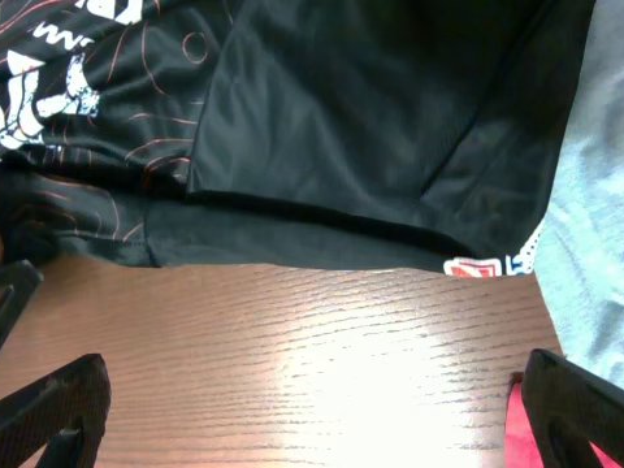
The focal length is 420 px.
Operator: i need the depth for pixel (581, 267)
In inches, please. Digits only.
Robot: 8
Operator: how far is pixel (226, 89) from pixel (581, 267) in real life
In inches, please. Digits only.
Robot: 8
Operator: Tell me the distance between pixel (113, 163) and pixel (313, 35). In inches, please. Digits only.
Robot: 5
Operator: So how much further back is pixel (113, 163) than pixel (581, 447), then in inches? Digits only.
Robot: 7
